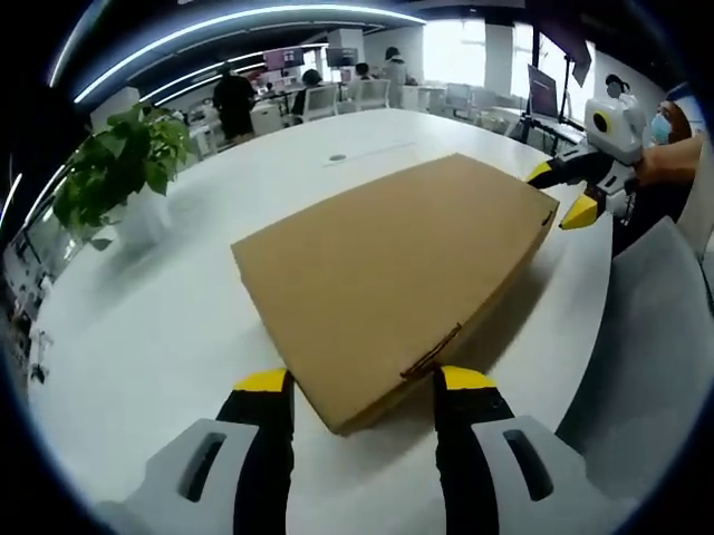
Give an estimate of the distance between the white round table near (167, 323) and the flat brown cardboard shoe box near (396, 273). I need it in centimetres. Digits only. 29.9
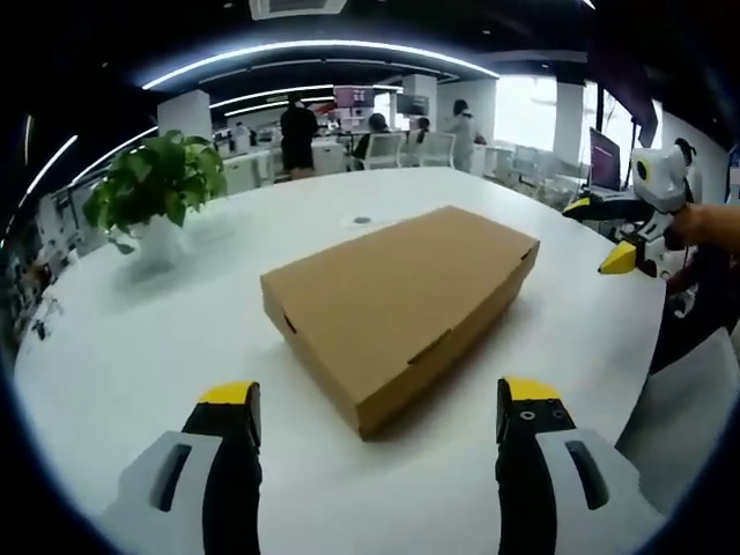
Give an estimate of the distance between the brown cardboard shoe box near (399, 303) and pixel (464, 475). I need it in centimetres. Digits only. 15.7
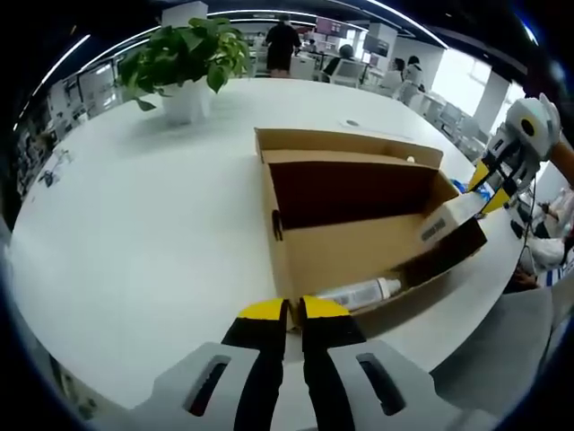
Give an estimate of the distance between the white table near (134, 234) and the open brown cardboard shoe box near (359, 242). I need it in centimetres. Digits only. 32.6
